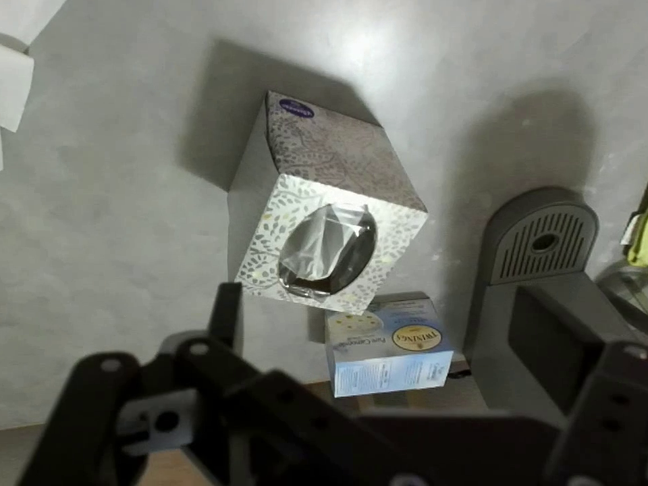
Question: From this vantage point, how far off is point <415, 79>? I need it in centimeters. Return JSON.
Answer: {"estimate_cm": 42.0}

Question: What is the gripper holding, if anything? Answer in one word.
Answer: Nothing

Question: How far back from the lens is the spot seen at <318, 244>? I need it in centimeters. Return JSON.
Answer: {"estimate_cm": 35.3}

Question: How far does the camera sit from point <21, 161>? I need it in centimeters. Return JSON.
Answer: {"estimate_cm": 41.8}

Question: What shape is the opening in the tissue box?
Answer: The opening is oval.

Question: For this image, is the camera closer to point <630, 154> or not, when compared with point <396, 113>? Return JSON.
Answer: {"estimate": false}

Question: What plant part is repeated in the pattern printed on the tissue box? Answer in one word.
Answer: Leaves

